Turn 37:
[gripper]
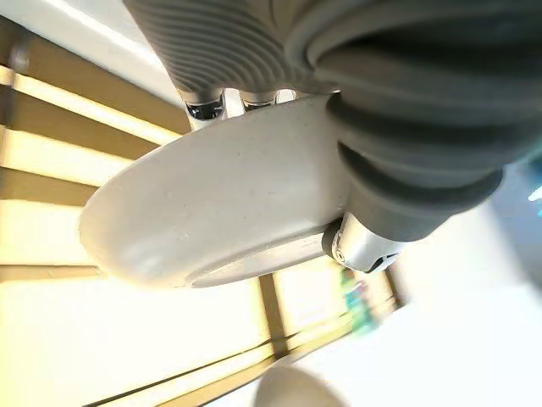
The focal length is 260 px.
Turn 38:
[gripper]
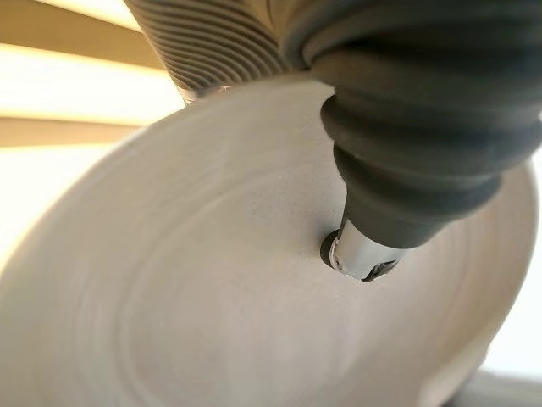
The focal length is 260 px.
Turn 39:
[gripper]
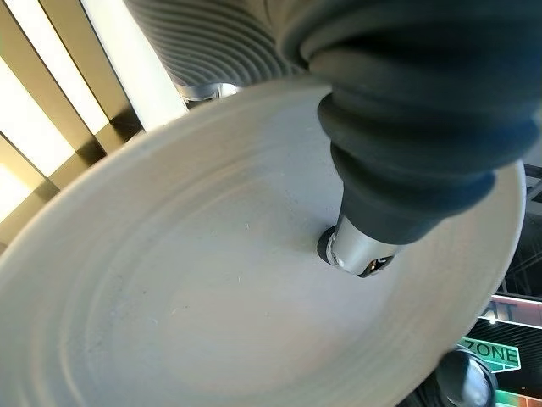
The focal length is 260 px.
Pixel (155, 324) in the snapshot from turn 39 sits 11.0 centimetres from the camera.
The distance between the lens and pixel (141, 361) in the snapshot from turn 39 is 11.3 centimetres.
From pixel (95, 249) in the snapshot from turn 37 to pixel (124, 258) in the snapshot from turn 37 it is 1.4 centimetres.
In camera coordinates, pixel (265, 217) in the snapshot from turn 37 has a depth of 9.1 centimetres.
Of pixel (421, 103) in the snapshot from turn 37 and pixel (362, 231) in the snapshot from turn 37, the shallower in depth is pixel (421, 103) in the snapshot from turn 37.
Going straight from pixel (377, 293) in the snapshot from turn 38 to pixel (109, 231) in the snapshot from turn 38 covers 13.7 centimetres.
